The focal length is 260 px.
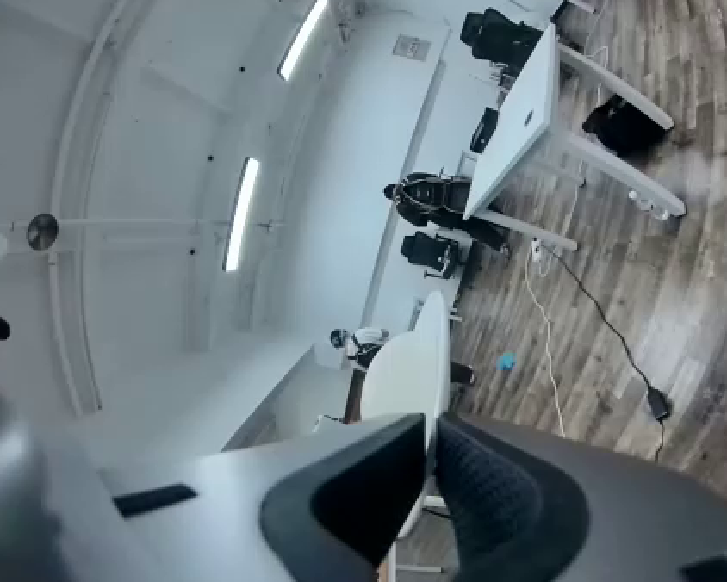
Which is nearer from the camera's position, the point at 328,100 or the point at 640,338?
the point at 640,338

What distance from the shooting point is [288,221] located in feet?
12.999

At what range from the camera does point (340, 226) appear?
3849 mm

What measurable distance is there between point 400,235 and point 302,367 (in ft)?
8.560

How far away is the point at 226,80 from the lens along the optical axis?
233.0 cm

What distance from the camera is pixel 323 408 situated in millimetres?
4179

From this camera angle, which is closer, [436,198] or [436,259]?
[436,198]

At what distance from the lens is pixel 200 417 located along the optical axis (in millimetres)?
2563

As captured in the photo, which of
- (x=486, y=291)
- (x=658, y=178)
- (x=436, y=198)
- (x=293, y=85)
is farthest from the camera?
(x=293, y=85)

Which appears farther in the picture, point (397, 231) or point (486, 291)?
point (397, 231)

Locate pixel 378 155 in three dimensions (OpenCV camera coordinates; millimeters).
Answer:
(152, -1980, 3575)

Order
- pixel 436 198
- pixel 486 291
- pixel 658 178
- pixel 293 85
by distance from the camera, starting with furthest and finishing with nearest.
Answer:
pixel 293 85 → pixel 486 291 → pixel 436 198 → pixel 658 178

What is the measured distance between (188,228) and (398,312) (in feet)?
9.838

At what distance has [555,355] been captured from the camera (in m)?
1.236

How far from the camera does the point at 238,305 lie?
398.4 centimetres

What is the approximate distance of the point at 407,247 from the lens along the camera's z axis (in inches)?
149.76

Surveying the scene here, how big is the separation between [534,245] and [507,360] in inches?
38.73

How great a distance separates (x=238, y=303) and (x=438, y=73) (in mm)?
4724

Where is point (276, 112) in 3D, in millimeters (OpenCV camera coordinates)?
(-1298, -2407, 3212)

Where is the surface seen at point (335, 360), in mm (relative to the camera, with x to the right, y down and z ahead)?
(-480, 1129, 4238)

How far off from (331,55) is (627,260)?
4636mm

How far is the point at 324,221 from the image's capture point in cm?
387.2

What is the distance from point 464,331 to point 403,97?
3578 millimetres
